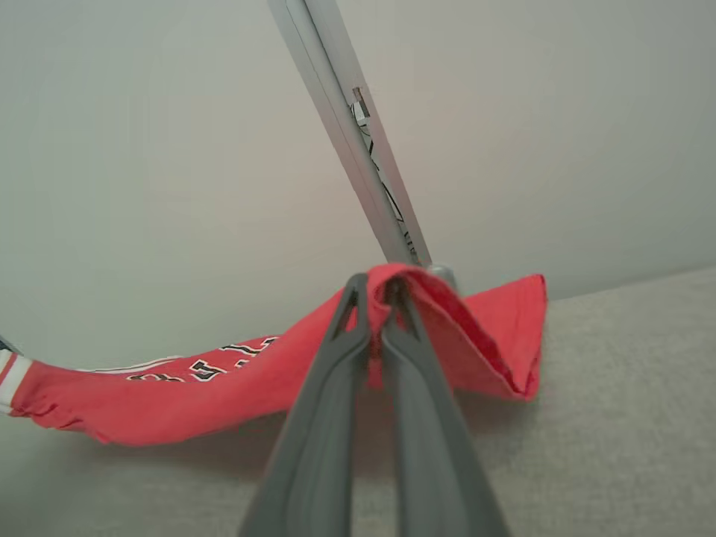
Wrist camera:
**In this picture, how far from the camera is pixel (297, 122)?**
The camera is 43.6 cm from pixel (297, 122).

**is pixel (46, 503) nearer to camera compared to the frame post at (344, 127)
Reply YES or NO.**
YES

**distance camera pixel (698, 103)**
Roughly 33.0 cm from the viewpoint.

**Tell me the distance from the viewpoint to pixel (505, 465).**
It's about 16.6 cm away.

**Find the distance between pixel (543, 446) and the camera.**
I'd estimate 16.7 cm.

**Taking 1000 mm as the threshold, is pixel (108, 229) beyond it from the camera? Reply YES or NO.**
NO

